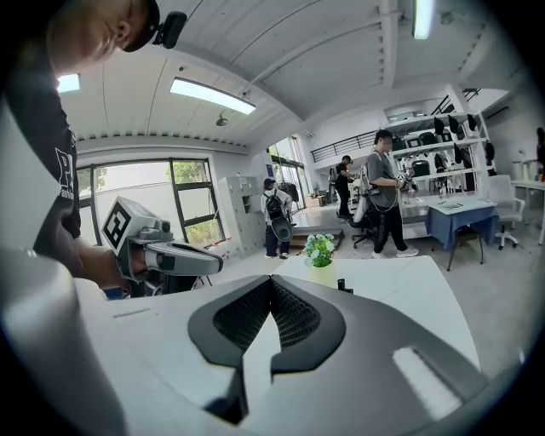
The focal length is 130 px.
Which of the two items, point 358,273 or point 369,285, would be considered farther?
point 358,273

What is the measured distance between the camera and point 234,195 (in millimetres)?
2751

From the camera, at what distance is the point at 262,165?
419.7cm

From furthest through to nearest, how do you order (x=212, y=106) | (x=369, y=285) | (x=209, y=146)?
(x=209, y=146) > (x=212, y=106) > (x=369, y=285)

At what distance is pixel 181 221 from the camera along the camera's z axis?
2.41 m

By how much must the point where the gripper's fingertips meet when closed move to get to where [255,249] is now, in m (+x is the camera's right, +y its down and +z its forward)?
(-0.411, 0.797, 2.917)

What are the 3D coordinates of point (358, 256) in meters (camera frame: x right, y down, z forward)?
(1.310, 0.654, 1.693)

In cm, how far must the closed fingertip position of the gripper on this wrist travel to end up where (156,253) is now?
13.7

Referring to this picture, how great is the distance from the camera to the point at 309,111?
7.530 feet

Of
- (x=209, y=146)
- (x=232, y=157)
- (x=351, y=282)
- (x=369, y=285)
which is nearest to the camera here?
(x=369, y=285)

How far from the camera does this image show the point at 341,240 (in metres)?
2.36

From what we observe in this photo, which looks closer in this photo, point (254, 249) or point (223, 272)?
point (223, 272)

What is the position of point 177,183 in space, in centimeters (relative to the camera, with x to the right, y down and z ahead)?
(-212.8, -68.0, 242.8)

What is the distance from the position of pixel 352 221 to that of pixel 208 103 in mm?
3163

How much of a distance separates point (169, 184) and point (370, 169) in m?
3.56

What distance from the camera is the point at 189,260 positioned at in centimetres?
13.6

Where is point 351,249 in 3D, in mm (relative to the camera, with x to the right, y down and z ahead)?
(1339, 602, 1960)

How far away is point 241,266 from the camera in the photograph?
231.8cm

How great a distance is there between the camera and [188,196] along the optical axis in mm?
2612

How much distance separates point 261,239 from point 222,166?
6.954 feet

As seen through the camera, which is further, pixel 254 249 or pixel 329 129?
pixel 329 129

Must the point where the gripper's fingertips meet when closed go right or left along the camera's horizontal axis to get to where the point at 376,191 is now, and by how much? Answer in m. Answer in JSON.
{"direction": "right", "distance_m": 1.223}

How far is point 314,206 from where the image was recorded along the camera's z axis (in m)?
5.25

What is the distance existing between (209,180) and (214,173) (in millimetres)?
257

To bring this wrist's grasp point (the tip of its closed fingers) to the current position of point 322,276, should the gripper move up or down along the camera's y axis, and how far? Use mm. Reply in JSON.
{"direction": "down", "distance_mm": 171}

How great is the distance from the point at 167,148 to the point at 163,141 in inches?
7.15

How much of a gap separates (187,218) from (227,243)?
1.08 metres
